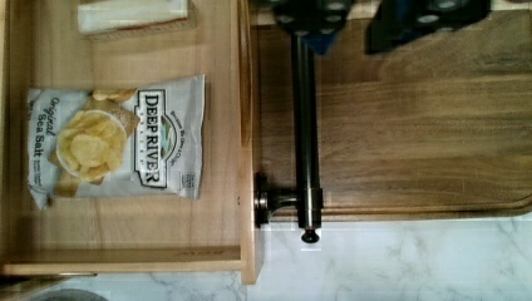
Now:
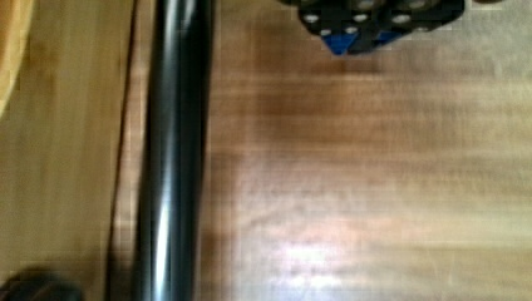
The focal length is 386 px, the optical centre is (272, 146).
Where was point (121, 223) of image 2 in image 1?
[264, 162]
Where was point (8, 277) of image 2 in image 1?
[254, 174]
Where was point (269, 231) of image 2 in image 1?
[333, 160]
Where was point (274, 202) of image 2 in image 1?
[334, 146]
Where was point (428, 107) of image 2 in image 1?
[403, 95]
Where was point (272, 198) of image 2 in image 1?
[334, 145]
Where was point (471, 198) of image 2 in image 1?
[425, 136]
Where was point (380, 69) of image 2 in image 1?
[379, 78]
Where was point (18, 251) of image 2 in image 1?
[254, 165]
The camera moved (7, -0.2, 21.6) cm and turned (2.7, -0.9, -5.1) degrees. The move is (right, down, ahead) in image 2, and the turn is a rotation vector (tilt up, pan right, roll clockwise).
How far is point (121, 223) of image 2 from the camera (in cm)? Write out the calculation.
Same point in image 1: (264, 162)
Lens distortion: small
With the camera's turn undone = (264, 162) rotated by (-2.7, 0.9, 5.1) degrees = (268, 180)
Parallax in x = 268 - 121 = 147 px
Pixels from centre = 268 - 272 = -4 px
Depth = (focal length × move right - pixels from centre × move ahead) / parallax = (386 × 7 - (-4) × 21.6) / 147 = (2702 - (-86.4)) / 147 = 2788.4 / 147 = 19.0 cm
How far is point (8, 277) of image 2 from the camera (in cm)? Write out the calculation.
Same point in image 1: (254, 174)
Lens distortion: small
With the camera's turn undone = (254, 174) rotated by (-2.7, 0.9, 5.1) degrees = (257, 191)
Parallax in x = 257 - 8 = 249 px
Pixels from centre = 257 - 272 = -15 px
Depth = (focal length × move right - pixels from centre × move ahead) / parallax = (386 × 7 - (-15) × 21.6) / 249 = (2702 - (-324)) / 249 = 3026 / 249 = 12.2 cm
